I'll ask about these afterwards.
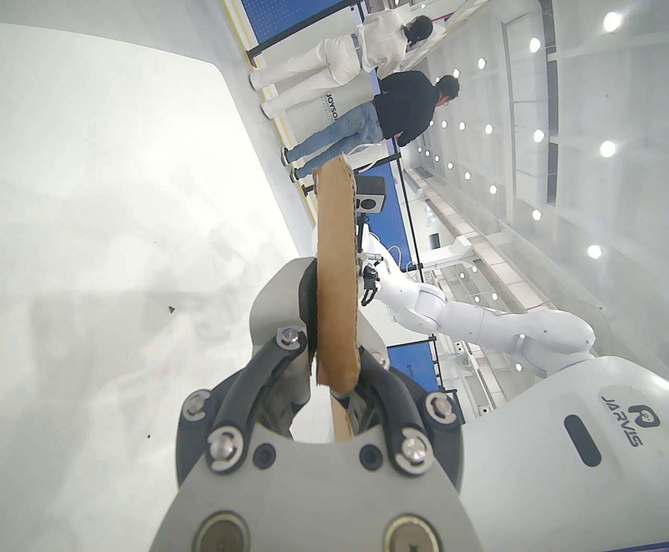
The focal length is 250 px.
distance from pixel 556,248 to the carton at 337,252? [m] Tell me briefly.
Estimated: 5.13m.

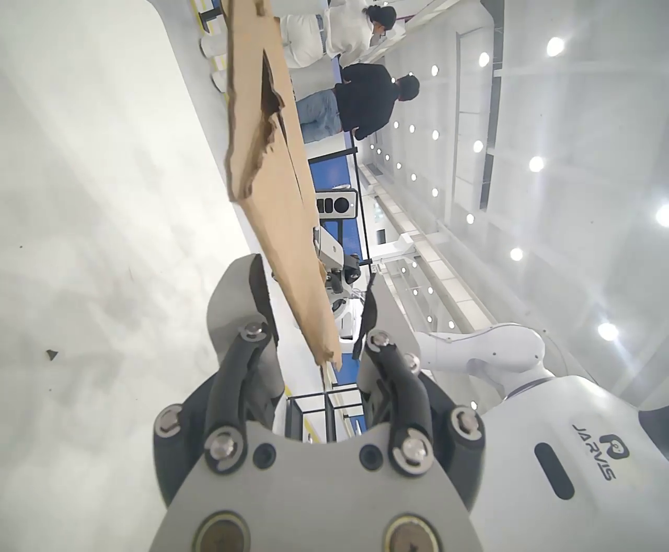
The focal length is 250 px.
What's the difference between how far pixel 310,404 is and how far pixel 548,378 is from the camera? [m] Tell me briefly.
Around 2.34m, I think.

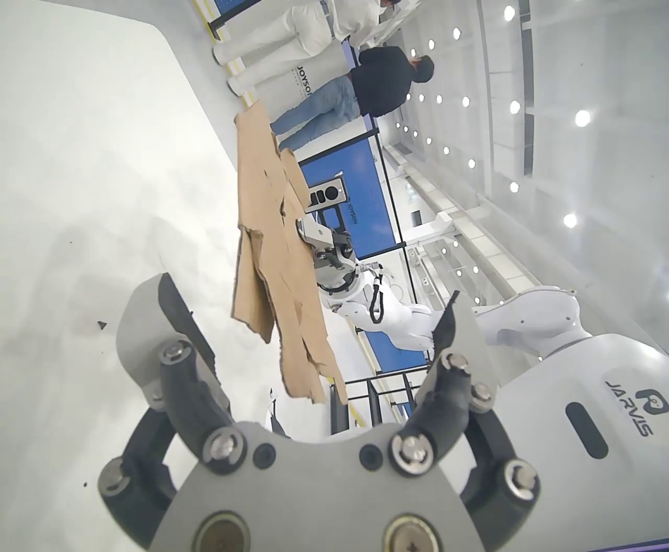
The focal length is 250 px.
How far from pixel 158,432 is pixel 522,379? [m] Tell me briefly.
I'd say 0.50m.

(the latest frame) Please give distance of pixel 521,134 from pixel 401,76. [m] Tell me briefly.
Roughly 2.66m in a straight line.

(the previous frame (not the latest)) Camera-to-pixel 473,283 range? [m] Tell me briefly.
That's 4.61m.

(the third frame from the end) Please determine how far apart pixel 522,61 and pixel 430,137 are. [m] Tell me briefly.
I get 2.98m.

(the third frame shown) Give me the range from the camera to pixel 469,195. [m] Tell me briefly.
The depth is 5.05m.

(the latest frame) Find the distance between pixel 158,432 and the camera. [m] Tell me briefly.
Roughly 0.07m.

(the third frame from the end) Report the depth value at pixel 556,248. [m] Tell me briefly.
Around 3.67m.

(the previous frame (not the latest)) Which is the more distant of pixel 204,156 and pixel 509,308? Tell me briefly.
Pixel 509,308, I'd say.

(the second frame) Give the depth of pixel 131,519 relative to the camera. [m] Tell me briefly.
The camera is 0.19m from pixel 131,519.

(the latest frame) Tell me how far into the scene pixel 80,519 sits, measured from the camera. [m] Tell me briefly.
Roughly 0.15m from the viewpoint.

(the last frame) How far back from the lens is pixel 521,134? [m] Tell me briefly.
I'd estimate 3.44m.

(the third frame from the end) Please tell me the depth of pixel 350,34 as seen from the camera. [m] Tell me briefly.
The depth is 2.08m.

